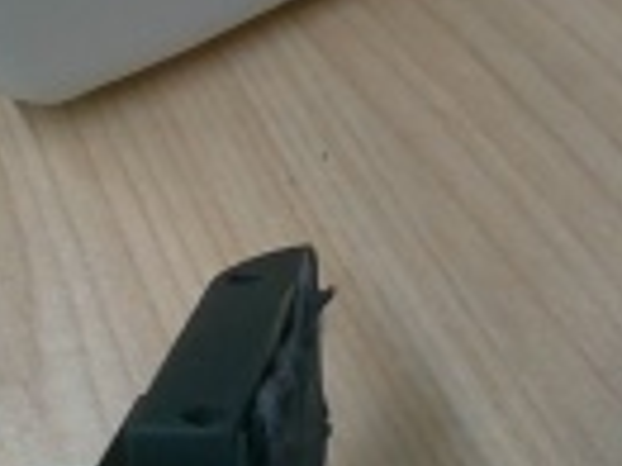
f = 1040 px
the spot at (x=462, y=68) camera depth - 132 millimeters
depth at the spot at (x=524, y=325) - 113 millimeters
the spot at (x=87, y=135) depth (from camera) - 139 millimeters
